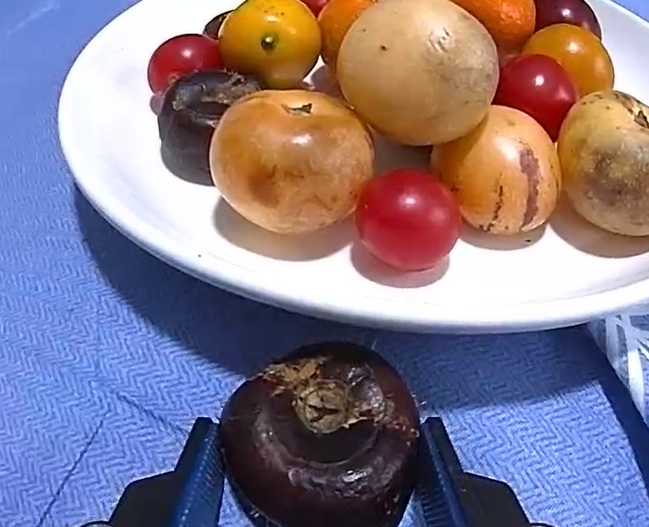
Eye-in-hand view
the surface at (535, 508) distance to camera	11.3 cm.
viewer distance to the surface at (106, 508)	11.5 cm.
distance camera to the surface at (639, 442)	12.1 cm.
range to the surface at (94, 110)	17.5 cm.
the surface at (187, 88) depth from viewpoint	17.7 cm.
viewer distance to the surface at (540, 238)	16.1 cm.
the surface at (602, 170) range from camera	14.0 cm.
